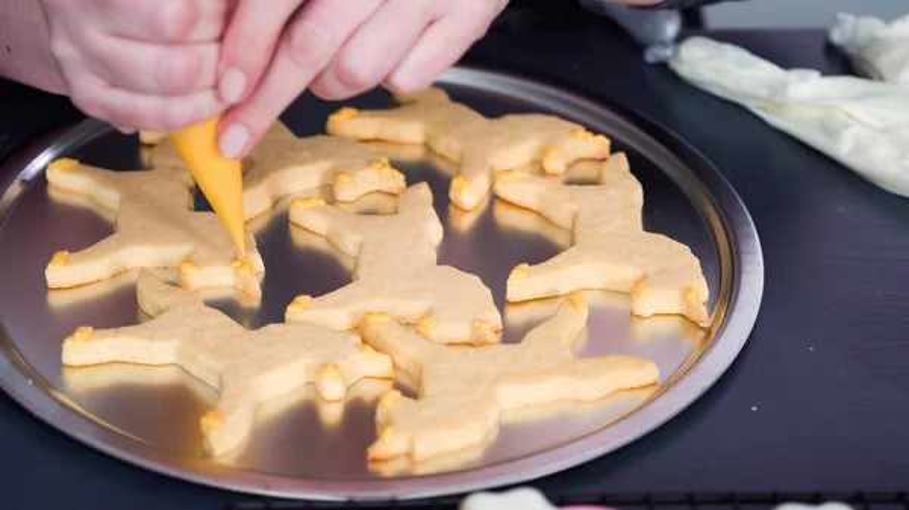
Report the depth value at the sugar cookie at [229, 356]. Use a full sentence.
From the look of it, the sugar cookie at [229, 356] is 617mm from the camera.

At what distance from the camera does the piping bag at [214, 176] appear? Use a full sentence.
The piping bag at [214, 176] appears at a camera distance of 655mm.

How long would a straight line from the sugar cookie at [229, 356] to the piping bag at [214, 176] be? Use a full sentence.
The sugar cookie at [229, 356] and the piping bag at [214, 176] sit about 72mm from each other.

